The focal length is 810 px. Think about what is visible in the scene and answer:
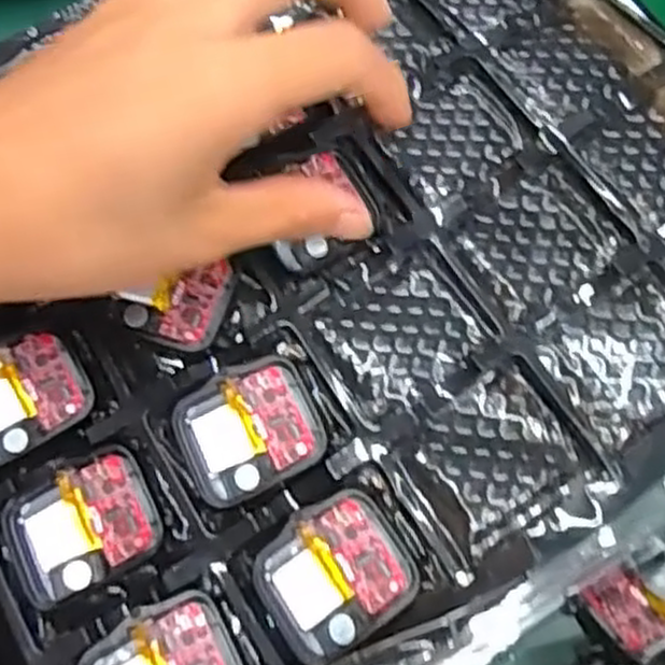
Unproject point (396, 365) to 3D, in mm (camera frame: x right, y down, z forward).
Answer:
(21, 9, 267)

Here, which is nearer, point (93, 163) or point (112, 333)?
point (93, 163)

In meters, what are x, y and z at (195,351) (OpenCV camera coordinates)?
(-0.044, 0.005, 0.264)

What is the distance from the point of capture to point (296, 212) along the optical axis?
0.819ft

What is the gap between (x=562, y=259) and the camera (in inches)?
10.81

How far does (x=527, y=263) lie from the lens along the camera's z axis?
275mm

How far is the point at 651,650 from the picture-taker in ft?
0.849

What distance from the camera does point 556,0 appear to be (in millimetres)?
297

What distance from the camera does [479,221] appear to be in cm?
28.1

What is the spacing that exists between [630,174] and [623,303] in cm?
4.7

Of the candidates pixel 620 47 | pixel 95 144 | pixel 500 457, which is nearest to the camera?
pixel 95 144

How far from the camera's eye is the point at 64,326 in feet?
0.897

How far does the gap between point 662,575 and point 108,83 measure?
0.230 meters

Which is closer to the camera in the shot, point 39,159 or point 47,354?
point 39,159

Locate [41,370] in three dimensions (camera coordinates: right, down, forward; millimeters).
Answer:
(-94, 11, 268)

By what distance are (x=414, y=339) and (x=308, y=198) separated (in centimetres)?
5.8

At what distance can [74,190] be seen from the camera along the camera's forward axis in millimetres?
207

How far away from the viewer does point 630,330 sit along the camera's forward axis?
26.2cm

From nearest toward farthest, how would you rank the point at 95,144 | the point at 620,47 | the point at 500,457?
the point at 95,144, the point at 500,457, the point at 620,47

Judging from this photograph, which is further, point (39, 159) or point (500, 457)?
point (500, 457)

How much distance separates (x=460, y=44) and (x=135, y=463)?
0.608 ft

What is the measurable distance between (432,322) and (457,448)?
1.61 inches

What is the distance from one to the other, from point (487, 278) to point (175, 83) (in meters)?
0.124
